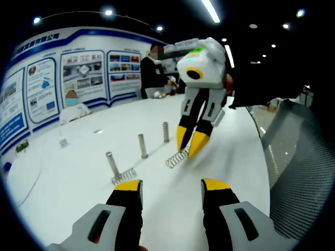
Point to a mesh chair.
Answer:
[293,157]

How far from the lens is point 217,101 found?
0.168 metres

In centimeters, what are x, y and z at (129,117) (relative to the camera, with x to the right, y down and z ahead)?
(-22.8, -5.8, 58.6)

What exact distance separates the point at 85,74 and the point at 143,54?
1590 mm

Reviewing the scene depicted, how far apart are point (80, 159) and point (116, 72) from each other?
233.0 centimetres

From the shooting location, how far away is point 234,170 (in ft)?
0.610

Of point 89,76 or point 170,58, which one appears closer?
point 89,76

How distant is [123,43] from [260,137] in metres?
2.848

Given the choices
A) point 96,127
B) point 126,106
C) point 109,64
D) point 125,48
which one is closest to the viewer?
point 96,127

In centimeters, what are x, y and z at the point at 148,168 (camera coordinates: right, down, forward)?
(-4.5, 8.3, 21.5)

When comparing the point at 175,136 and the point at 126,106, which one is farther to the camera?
the point at 126,106

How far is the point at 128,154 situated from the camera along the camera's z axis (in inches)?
10.30

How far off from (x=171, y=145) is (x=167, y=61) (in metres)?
2.900

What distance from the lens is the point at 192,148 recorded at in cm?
17.8

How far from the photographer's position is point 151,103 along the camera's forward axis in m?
1.005

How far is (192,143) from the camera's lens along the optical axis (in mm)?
178

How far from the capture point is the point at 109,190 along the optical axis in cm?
15.4

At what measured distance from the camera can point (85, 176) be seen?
178 millimetres
